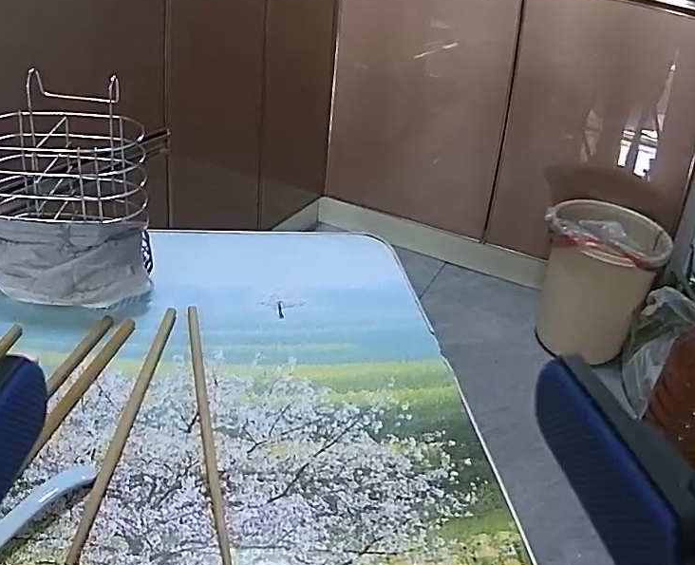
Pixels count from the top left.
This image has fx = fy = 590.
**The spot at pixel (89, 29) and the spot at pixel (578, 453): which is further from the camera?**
the spot at pixel (89, 29)

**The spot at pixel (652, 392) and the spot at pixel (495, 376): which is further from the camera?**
the spot at pixel (495, 376)

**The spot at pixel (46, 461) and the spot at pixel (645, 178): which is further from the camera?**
the spot at pixel (645, 178)

